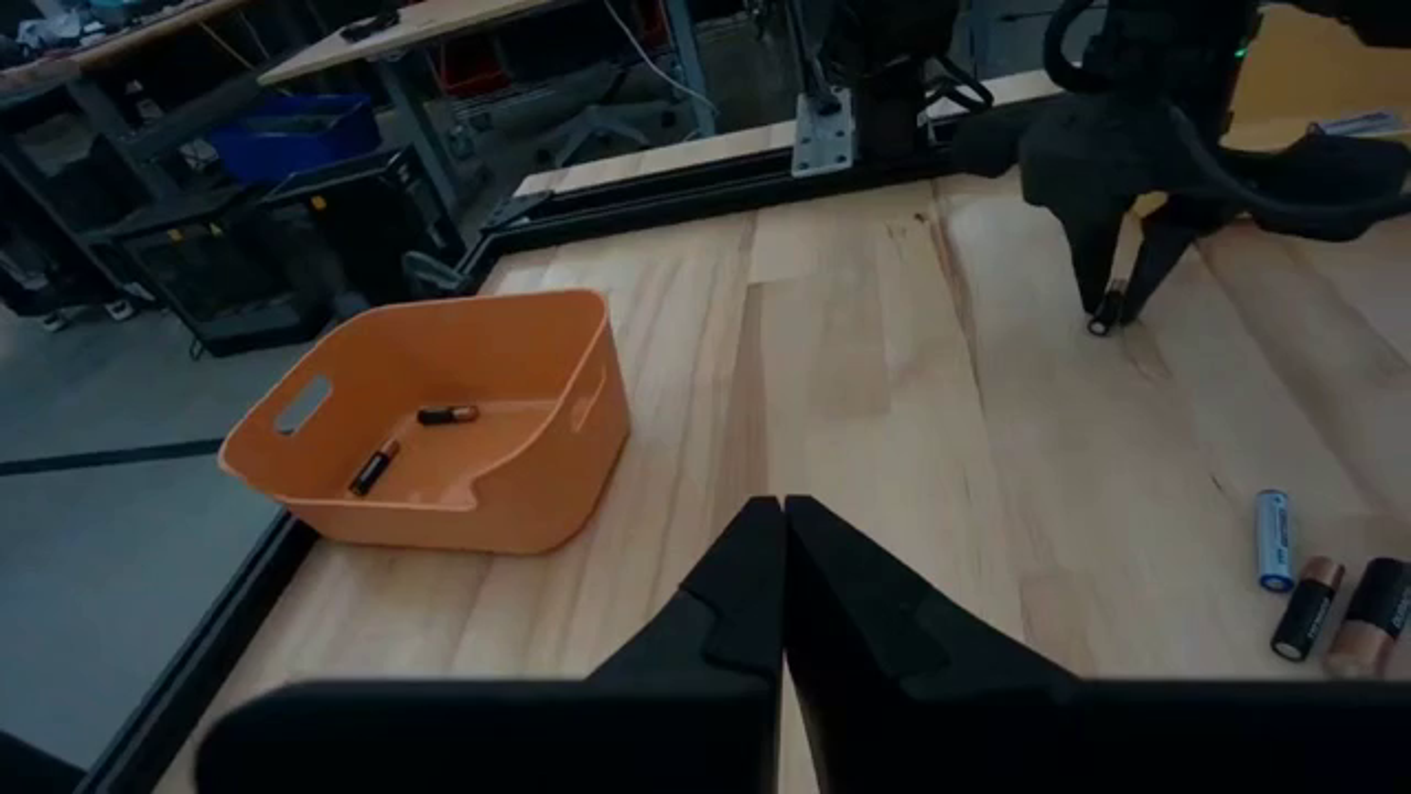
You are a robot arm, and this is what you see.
- Judging by the image, how wide do you think the orange bin is? A rough figure will do.
- Around 0.22 metres.
- Camera distance of the orange bin? A rough figure will do.
- Around 0.32 metres.
- How far would I have to move to get from the dark battery at (1310, 603) to the orange bin at (492, 481) in a straight line? A rough figure will do.
- Around 0.32 metres.
